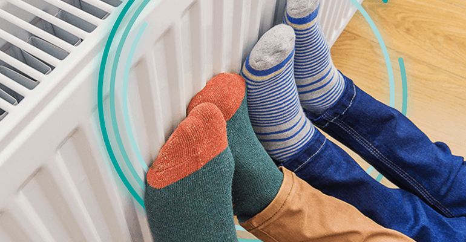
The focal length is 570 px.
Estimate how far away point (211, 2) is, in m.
0.674
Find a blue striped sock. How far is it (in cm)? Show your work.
Position in the image: (275, 95)
Edge pixels: (268, 31), (284, 160)
Size in the image = sqrt((284 - 268)^2 + (160 - 31)^2) = 130 px
Real size ≈ 19.3 cm
Depth = focal length * real size / size in the image = 570 * 19.3 / 130 = 84.6 cm
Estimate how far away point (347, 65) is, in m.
1.234
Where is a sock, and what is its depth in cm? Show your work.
Position in the image: (242, 147)
Edge pixels: (219, 74), (261, 210)
Size in the image = sqrt((261 - 219)^2 + (210 - 74)^2) = 142 px
Real size ≈ 19.7 cm
Depth = focal length * real size / size in the image = 570 * 19.7 / 142 = 79.1 cm
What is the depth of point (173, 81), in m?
0.667
